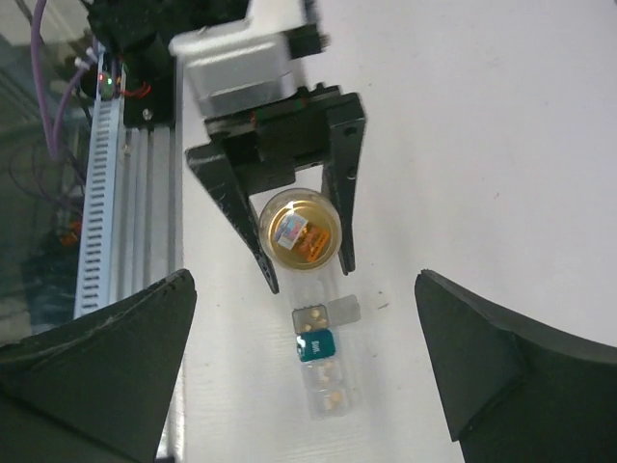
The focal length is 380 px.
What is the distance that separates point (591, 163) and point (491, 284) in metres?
0.238

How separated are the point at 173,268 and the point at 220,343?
0.109 metres

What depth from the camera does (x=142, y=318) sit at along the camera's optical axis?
10.2cm

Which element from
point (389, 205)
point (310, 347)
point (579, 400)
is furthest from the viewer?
point (389, 205)

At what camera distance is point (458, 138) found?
1.703ft

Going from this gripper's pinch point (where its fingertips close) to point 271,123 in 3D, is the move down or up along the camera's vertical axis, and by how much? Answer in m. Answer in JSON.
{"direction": "up", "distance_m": 0.078}

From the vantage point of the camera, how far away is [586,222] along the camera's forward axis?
48.0cm

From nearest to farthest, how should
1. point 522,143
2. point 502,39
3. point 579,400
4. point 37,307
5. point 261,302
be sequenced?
point 579,400 → point 261,302 → point 522,143 → point 502,39 → point 37,307

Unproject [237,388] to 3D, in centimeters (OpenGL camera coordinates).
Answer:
(-7.9, -16.8, -40.8)

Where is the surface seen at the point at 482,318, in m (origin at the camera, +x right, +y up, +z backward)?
(0.044, -0.021, -0.094)

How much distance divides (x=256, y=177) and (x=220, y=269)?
0.712 feet

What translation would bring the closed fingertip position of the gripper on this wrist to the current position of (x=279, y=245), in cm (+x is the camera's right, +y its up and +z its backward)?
(-1.5, 1.2, -5.1)

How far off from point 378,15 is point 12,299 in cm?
79.3

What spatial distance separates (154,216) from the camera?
1.554 ft

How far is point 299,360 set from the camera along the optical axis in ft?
1.373

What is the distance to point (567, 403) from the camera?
6.4 centimetres

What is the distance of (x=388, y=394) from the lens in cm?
40.8

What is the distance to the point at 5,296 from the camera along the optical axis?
661mm

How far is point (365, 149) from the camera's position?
0.510 m

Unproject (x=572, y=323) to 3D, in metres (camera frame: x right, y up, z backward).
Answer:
(0.308, -0.105, -0.437)

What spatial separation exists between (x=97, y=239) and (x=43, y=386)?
0.455 meters

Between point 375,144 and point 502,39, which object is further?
point 502,39

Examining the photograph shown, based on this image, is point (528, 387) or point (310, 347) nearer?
point (528, 387)

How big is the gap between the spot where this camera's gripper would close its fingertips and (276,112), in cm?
10.2

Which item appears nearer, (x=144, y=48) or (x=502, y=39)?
(x=144, y=48)

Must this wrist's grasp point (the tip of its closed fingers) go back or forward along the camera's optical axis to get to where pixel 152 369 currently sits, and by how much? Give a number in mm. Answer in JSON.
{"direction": "back", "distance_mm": 41}

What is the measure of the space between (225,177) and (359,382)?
11.74 inches
